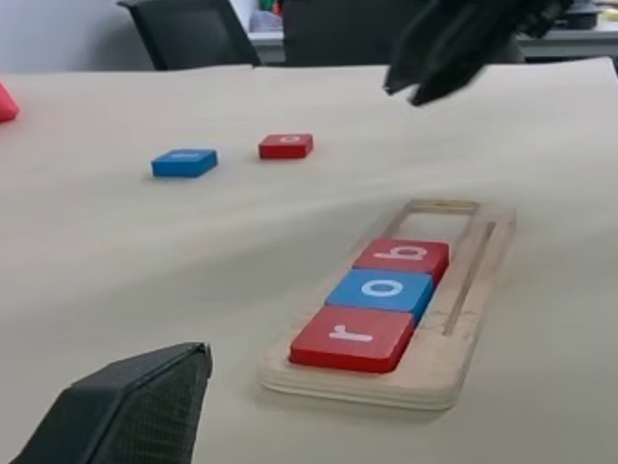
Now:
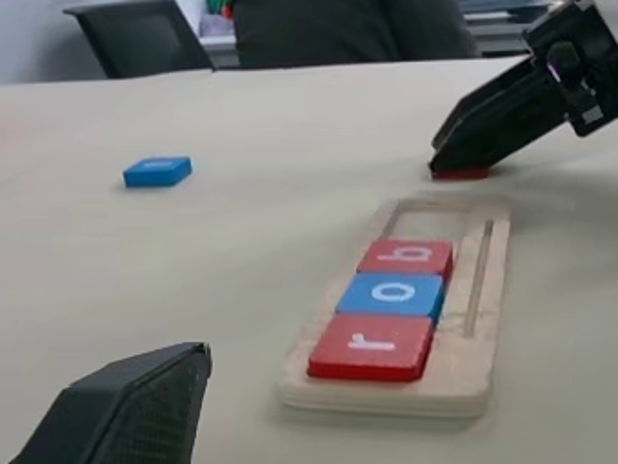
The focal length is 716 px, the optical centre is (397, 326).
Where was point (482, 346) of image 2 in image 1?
[459, 344]
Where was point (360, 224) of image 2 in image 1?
[368, 221]
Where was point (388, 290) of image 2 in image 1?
[377, 286]
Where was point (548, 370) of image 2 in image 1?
[523, 370]
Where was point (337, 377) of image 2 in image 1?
[315, 364]
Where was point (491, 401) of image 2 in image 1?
[461, 394]
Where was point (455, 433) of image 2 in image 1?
[420, 425]
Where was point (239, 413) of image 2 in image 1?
[220, 394]
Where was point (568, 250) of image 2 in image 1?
[566, 255]
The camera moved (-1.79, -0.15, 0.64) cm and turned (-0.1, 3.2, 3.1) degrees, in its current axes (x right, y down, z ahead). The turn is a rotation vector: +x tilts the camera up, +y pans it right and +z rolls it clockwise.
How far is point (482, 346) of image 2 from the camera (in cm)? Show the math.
In image 1: (459, 344)
Lens distortion: small
Without the rotation = (459, 344) rotated by (0.1, -3.2, -3.1) degrees = (420, 340)
Disparity in x = 420 - 482 = -62 px
Pixels from centre = 420 - 397 = 23 px
Depth = (focal length * move right - pixels from centre * move ahead) / disparity = (716 * (-1.79) - 23 * 0.64) / (-62) = (-1281.64 - 14.72) / (-62) = -1296.36 / (-62) = 20.9 cm
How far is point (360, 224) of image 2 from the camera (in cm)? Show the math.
In image 1: (368, 221)
Lens distortion: small
Without the rotation = (368, 221) rotated by (0.1, -3.2, -3.1) degrees = (322, 222)
Disparity in x = 322 - 360 = -38 px
Pixels from centre = 322 - 397 = -75 px
Depth = (focal length * move right - pixels from centre * move ahead) / disparity = (716 * (-1.79) - (-75) * 0.64) / (-38) = (-1281.64 - (-48)) / (-38) = -1233.64 / (-38) = 32.5 cm
